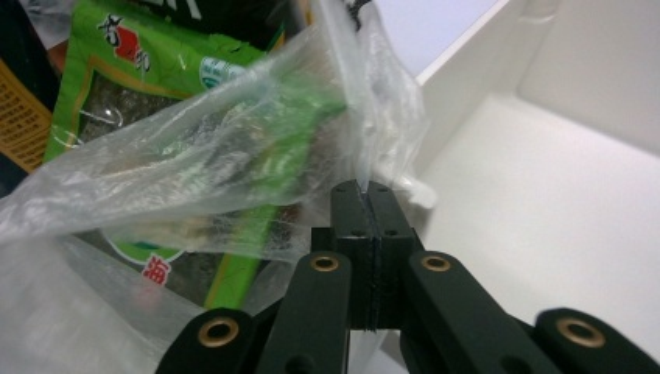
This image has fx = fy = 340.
Q: What's the z-distance of the point at (235, 194) from the camera (cm)?
A: 11.4 cm
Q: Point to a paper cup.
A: I can't tell, because I don't see any paper cup.
Q: What depth would a depth sensor at the camera report for the green packet located at (123, 100) (cm)?
A: 12.8 cm
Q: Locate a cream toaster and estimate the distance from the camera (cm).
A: There isn't a cream toaster in this view.
Q: From the point at (652, 215), how far is the point at (584, 284) (cm)?
A: 6.8 cm
